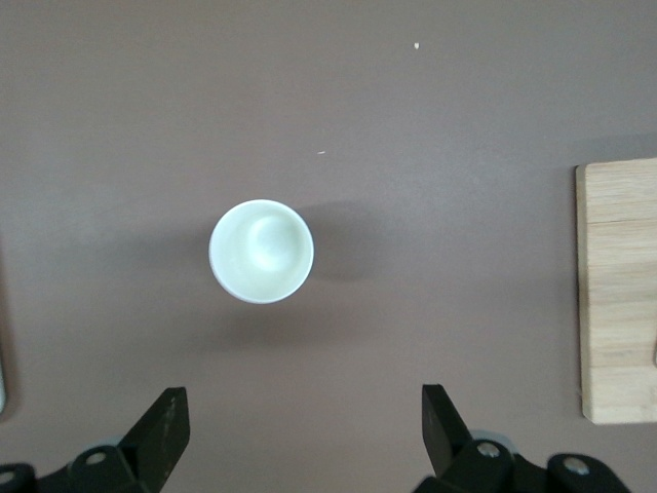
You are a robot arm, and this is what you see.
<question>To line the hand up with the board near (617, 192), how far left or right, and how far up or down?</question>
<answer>Right by 0.263 m / up by 0.087 m.</answer>
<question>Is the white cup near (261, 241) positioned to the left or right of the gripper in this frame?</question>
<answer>Left.</answer>
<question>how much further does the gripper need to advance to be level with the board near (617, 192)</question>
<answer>Approx. 0.189 m.</answer>
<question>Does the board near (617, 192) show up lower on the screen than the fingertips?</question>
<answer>No.</answer>
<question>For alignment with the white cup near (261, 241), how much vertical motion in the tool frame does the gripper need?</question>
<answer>Up by 0.041 m.</answer>
